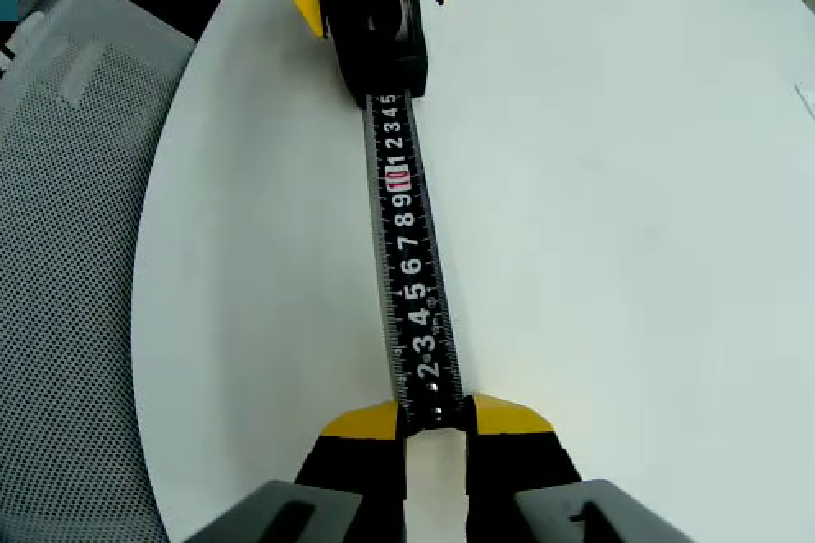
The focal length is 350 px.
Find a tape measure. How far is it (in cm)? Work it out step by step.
Pixel: (418, 328)
Edge pixels: (379, 266), (439, 256)
Size in pixels = sqrt((439 - 379)^2 + (266 - 256)^2) = 61 px
Actual size ≈ 2.3 cm
Depth = focal length * actual size / size in pixels = 350 * 2.3 / 61 = 13.2 cm
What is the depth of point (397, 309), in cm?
12.6
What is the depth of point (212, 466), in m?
0.117
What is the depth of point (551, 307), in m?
0.136
